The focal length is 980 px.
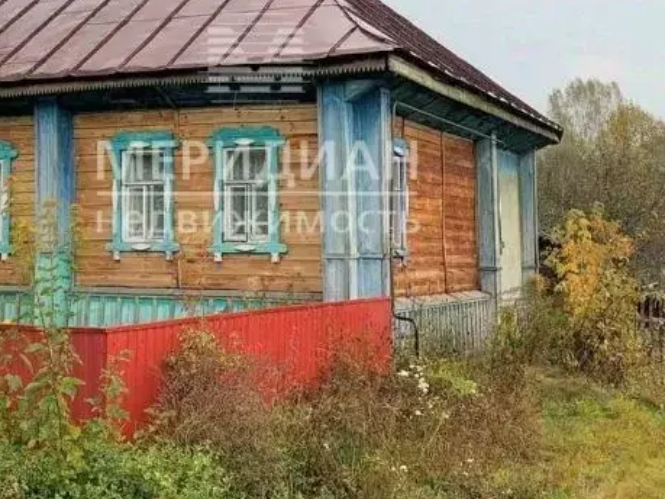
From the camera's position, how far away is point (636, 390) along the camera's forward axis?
1206cm

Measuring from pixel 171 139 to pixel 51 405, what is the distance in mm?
6737

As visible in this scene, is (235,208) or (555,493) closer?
(555,493)

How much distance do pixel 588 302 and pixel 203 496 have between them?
7494mm

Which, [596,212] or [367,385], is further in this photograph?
[596,212]

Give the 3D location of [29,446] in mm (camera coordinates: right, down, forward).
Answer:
(-1764, 1132, 5739)

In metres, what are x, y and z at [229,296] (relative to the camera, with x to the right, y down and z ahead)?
(-1.23, 0.55, 11.70)

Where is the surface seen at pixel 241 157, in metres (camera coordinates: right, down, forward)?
(-1.12, -1.13, 11.86)

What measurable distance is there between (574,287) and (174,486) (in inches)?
300

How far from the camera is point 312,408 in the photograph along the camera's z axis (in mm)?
8067

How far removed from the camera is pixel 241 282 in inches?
463

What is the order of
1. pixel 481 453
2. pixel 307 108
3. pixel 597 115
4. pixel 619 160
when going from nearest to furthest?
pixel 481 453, pixel 307 108, pixel 619 160, pixel 597 115

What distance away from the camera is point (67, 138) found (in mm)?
12543

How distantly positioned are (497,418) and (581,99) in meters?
51.6

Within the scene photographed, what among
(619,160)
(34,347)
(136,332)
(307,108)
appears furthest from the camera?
(619,160)

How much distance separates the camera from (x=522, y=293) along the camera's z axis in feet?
54.7

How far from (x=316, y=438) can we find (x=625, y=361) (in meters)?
6.30

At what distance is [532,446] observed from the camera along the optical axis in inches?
348

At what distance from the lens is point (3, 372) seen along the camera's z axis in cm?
672

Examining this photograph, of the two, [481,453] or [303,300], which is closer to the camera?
[481,453]

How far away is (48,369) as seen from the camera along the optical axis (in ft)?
19.1

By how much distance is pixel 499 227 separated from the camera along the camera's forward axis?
16.0 metres

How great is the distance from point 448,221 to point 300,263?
11.1 feet
